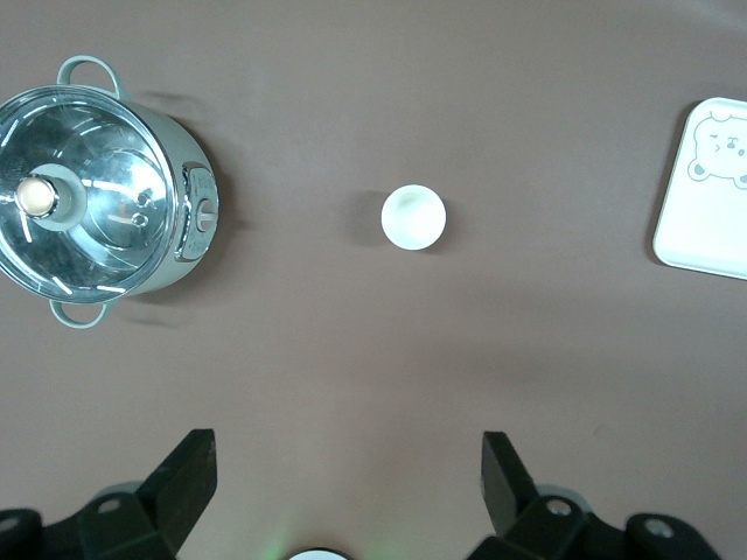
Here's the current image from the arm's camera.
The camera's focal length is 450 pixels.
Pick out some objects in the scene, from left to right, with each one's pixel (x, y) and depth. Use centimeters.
1. white round object: [35, 196]; 44.9 cm
2. electric pot: [105, 198]; 58.1 cm
3. white round object: [413, 216]; 54.8 cm
4. white tray: [702, 226]; 60.3 cm

